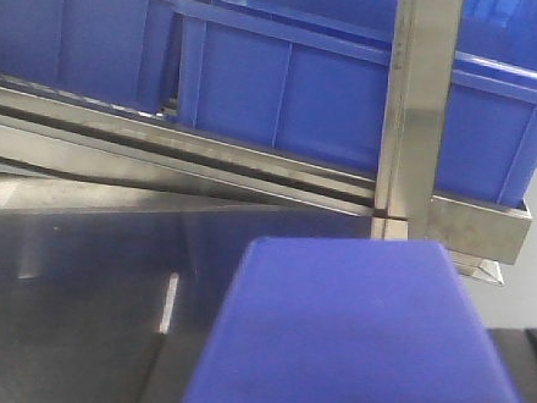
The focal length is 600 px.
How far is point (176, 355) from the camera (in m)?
0.095
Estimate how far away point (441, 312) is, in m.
0.089
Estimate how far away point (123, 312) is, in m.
0.485
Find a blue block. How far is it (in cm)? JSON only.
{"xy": [352, 395], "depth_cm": 7.3}
